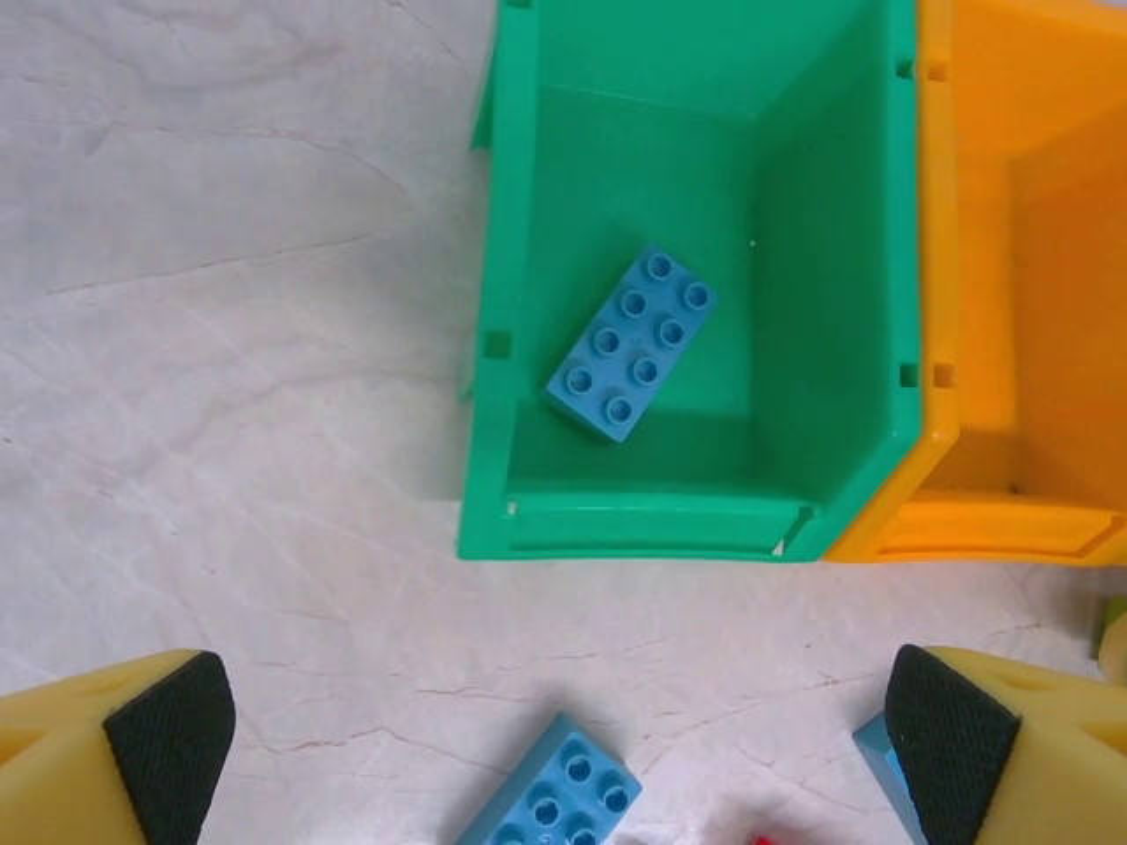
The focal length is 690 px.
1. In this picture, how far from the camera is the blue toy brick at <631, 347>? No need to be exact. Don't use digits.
nine inches
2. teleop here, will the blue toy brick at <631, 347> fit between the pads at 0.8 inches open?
no
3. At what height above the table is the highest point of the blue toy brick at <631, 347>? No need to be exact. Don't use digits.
one inch
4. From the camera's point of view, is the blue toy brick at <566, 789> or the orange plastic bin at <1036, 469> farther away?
the orange plastic bin
